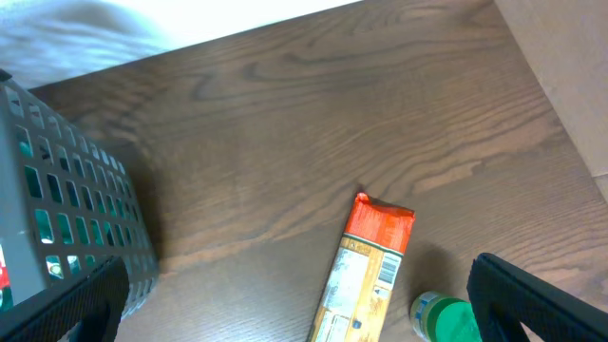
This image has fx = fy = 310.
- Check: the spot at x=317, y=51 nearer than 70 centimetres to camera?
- yep
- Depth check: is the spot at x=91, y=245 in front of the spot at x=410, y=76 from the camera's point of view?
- yep
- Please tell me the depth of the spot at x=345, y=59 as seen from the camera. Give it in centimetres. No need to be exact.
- 51 centimetres
